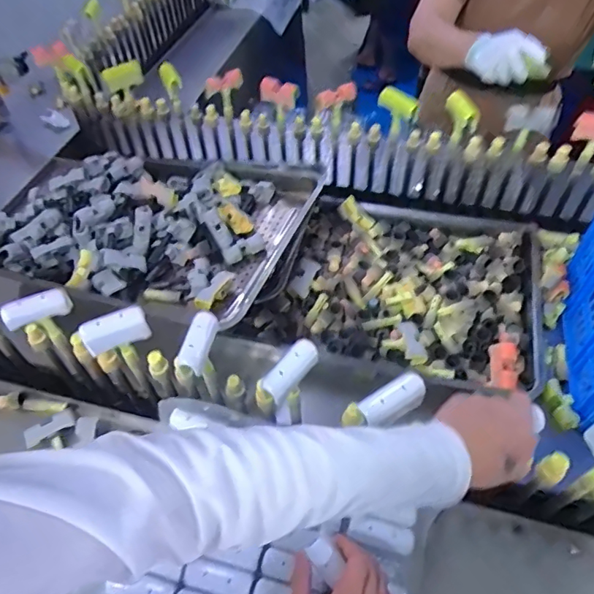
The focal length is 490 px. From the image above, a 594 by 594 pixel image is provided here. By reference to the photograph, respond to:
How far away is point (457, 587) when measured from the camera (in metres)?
0.766

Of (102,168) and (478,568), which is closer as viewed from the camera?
(478,568)

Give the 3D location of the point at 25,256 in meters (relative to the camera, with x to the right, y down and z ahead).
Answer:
(-0.480, -0.071, 0.868)

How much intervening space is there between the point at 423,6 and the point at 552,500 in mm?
936

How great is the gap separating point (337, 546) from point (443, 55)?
3.405ft

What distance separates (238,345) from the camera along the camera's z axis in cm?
83.4

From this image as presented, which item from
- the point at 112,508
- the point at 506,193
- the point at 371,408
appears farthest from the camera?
the point at 506,193

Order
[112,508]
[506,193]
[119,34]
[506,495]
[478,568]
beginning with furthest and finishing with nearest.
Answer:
[119,34]
[506,193]
[478,568]
[506,495]
[112,508]

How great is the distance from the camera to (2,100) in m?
1.134

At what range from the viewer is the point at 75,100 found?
1.059 meters

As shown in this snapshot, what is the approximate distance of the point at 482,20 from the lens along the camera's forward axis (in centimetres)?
107.1

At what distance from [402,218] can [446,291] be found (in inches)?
8.02

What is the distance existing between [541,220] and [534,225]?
1.40 inches

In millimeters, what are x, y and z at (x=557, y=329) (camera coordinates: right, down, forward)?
(457, 58, 860)

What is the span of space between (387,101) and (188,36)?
939 millimetres

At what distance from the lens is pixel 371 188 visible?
1.078 metres

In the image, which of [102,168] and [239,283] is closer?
[239,283]

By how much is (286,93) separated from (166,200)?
312mm

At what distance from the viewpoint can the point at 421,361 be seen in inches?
31.29

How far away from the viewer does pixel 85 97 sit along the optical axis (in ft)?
3.462

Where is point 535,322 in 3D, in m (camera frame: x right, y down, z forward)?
(0.401, 0.043, 0.825)

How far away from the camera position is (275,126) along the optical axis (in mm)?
1035

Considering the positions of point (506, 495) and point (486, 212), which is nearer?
point (506, 495)
